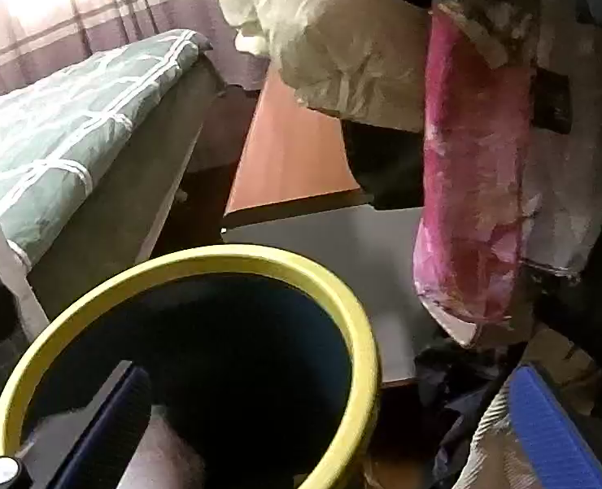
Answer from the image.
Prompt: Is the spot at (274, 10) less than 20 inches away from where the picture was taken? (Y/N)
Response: Y

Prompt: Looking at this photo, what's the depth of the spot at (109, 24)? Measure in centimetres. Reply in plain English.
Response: From where the picture was taken, the spot at (109, 24) is about 274.5 centimetres away.

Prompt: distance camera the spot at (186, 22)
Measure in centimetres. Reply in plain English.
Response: In camera coordinates, the spot at (186, 22) has a depth of 273.0 centimetres.

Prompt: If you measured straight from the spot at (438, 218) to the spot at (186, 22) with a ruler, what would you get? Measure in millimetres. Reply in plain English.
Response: The distance from the spot at (438, 218) to the spot at (186, 22) is 2933 millimetres.

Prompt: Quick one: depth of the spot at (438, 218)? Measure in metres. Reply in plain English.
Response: The spot at (438, 218) lies at roughly 0.217 metres from the camera.

